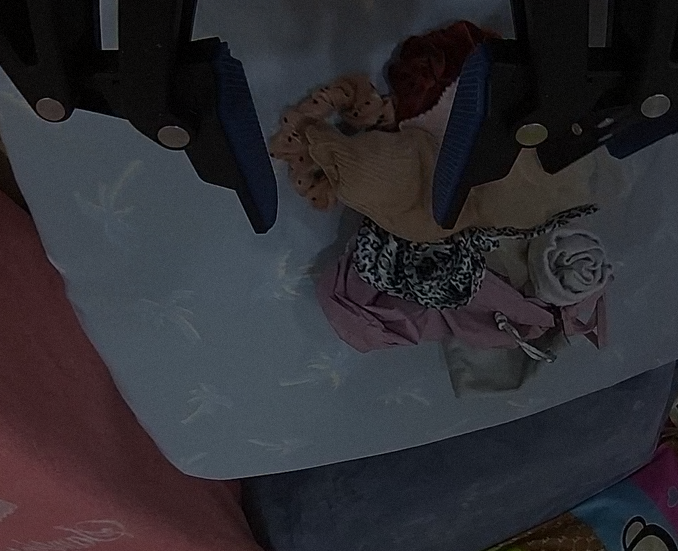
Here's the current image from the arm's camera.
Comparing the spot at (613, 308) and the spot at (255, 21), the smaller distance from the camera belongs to the spot at (255, 21).
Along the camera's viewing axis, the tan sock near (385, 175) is 18.1 cm out.
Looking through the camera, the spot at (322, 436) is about 36.7 cm away.
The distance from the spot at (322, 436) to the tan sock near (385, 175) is 26.6 cm.
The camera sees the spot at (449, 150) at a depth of 10.2 cm.
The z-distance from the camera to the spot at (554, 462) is 53.7 cm.
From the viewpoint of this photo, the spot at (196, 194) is 22.5 cm away.
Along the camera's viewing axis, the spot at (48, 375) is 33.6 cm out.
